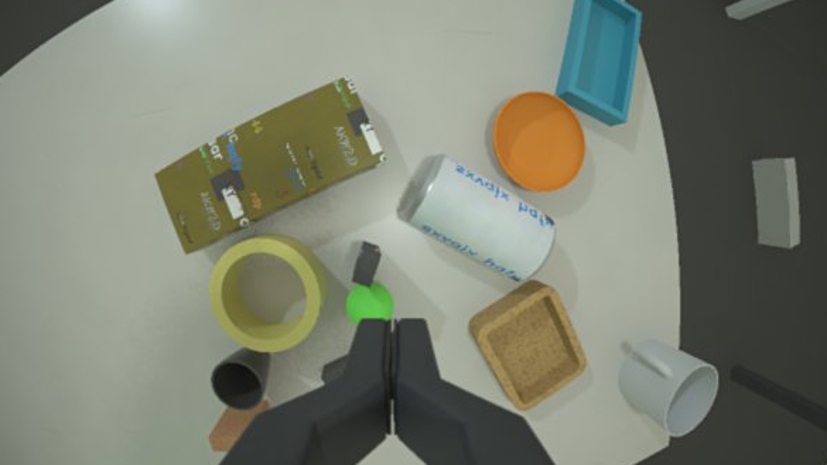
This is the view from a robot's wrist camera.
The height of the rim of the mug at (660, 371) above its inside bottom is 9.5 centimetres.
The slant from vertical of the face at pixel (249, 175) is 90°.
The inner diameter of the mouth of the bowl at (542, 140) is 9.5 centimetres.
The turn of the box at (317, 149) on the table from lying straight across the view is 23°.
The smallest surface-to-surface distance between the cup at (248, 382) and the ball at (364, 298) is 9.0 centimetres.
